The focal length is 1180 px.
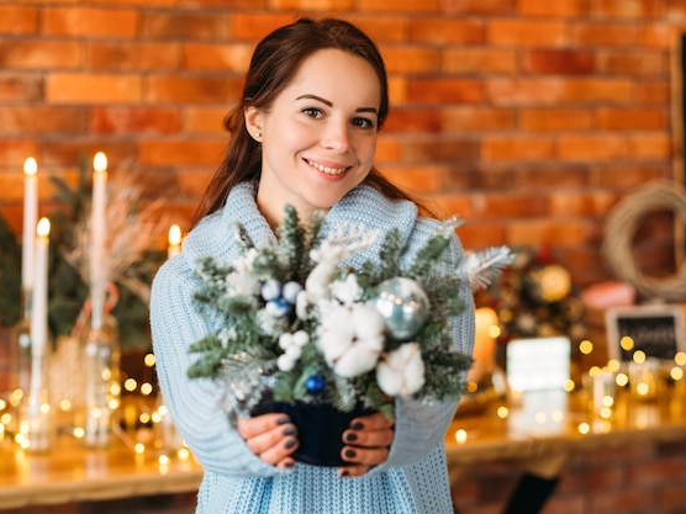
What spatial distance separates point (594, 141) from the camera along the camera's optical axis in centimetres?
316

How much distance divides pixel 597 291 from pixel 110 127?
1.30m

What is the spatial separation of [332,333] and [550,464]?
1379mm

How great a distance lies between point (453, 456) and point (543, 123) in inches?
45.0

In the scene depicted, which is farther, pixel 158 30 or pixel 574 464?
pixel 574 464

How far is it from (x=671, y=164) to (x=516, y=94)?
51 cm

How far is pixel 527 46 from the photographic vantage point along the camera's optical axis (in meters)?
3.07

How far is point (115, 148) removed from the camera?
2651 millimetres

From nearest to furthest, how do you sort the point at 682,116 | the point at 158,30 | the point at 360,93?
the point at 360,93 < the point at 158,30 < the point at 682,116

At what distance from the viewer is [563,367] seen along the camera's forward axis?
2818 mm

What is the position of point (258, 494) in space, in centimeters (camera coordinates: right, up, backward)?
(-11, -31, -153)

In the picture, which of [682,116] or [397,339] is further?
[682,116]

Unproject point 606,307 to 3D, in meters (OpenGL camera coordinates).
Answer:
(0.67, -0.13, -3.00)

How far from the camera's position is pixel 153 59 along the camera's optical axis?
2.67 metres

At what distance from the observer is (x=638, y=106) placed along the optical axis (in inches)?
126

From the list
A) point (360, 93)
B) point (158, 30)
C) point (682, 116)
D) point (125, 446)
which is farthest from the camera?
point (682, 116)

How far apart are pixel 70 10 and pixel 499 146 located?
1.13m

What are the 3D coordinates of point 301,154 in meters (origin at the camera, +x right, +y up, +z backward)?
(-0.06, 0.14, -1.58)

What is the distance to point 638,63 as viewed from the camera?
3187 mm

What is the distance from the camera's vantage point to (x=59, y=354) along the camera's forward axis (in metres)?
2.35

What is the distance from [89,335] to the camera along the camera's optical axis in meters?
2.30

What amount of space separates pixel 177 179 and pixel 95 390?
618mm

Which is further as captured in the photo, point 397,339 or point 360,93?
point 360,93
